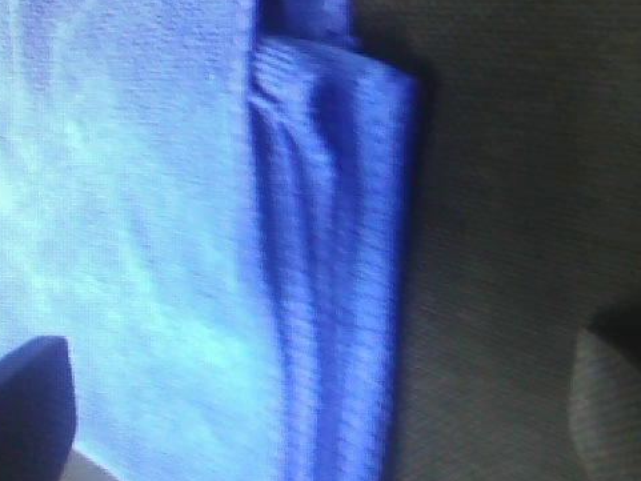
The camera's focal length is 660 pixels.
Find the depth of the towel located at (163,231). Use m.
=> 0.159
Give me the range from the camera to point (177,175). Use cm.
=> 14.8
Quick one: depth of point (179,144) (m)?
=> 0.145
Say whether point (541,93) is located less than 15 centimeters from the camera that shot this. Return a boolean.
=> true
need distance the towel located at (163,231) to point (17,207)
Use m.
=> 0.073
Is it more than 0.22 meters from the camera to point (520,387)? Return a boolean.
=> false
